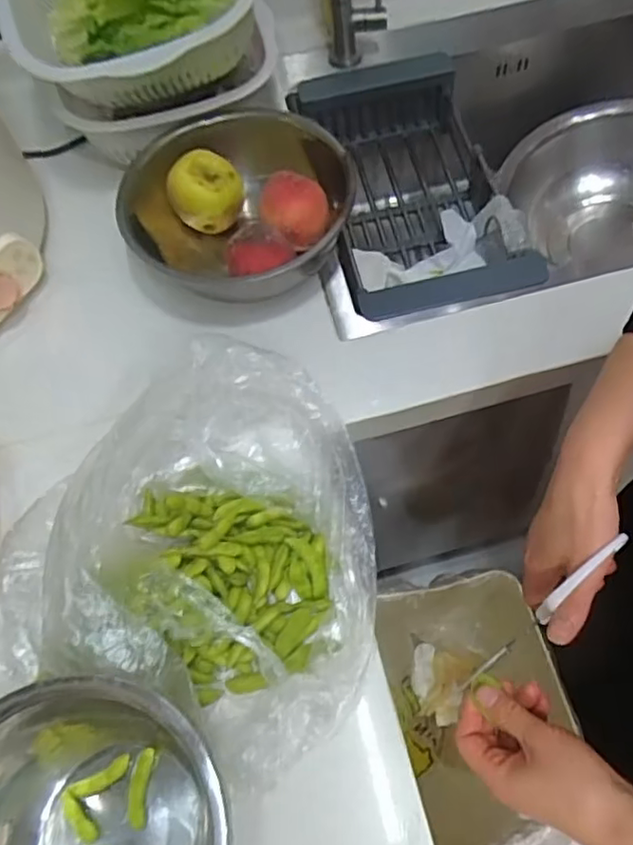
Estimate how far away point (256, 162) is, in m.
0.562
